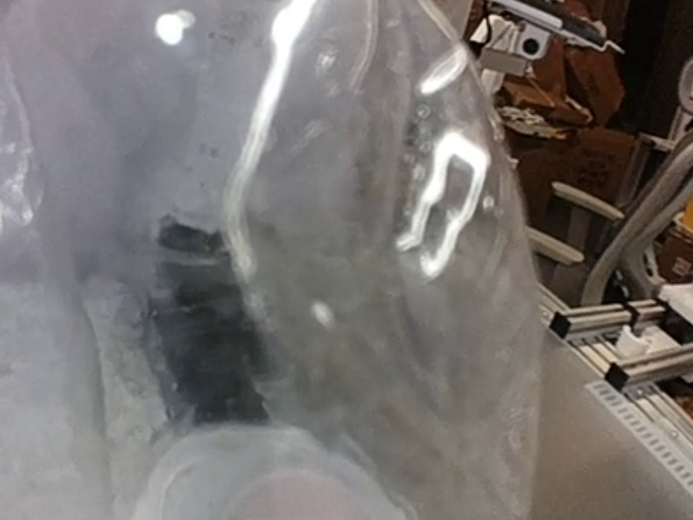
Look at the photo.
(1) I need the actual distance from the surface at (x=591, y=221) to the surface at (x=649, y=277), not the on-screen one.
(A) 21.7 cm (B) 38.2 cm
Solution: B
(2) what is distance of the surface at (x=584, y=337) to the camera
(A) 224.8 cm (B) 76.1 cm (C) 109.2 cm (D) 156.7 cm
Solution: B
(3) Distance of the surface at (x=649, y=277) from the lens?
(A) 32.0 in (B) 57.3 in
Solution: B
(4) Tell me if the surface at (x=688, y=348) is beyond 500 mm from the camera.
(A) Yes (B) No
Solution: A
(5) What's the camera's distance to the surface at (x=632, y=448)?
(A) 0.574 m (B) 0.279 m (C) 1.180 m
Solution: A
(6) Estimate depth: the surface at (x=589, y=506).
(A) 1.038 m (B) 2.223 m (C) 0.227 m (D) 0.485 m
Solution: D
